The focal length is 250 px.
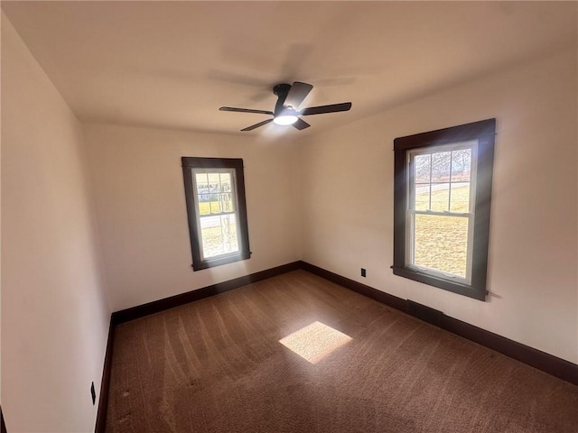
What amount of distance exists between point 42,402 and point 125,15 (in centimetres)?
174

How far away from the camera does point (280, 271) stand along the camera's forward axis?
4.48 m

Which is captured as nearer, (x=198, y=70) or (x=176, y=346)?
(x=198, y=70)

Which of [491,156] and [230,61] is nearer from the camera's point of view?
[230,61]

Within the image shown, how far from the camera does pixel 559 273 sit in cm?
193

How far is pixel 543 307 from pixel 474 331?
2.01 ft

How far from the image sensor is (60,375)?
1.21 metres

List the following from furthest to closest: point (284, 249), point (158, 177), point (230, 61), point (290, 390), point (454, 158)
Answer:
1. point (284, 249)
2. point (158, 177)
3. point (454, 158)
4. point (290, 390)
5. point (230, 61)

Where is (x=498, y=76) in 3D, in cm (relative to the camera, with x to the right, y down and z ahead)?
(174, -117, 208)

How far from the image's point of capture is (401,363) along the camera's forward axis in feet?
7.32

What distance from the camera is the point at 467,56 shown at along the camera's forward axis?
70.1 inches

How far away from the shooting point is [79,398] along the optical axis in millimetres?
1437

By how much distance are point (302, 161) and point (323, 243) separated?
1475mm

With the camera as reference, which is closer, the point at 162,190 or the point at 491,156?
the point at 491,156

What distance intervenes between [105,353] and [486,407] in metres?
3.17

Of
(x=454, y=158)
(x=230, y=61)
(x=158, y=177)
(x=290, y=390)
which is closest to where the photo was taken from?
(x=230, y=61)

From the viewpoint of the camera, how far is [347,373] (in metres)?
2.14

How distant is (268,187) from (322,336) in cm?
246

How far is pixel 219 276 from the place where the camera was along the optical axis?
3.83 meters

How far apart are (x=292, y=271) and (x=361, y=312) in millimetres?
1742

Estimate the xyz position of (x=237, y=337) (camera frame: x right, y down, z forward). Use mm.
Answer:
(-568, 1328, 2729)

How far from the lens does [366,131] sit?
3197 millimetres

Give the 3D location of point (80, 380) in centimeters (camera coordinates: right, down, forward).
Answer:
(-125, 98, 150)
